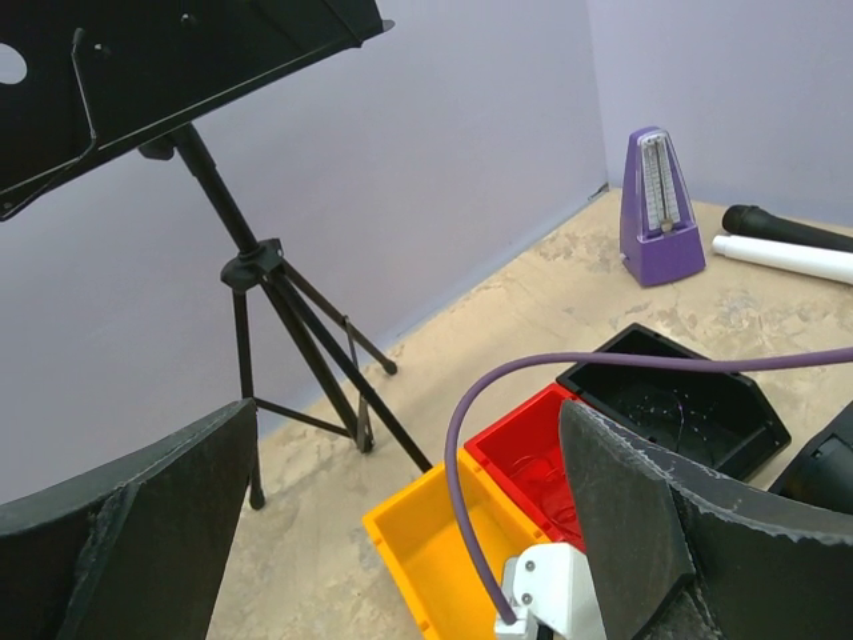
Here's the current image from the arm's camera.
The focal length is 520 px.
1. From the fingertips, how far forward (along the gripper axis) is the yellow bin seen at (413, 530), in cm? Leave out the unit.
11
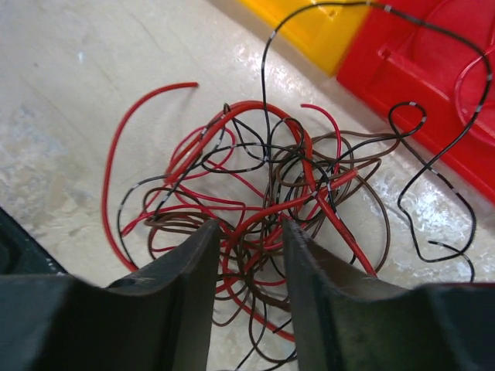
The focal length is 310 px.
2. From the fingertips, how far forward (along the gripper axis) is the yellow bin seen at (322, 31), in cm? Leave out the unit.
6
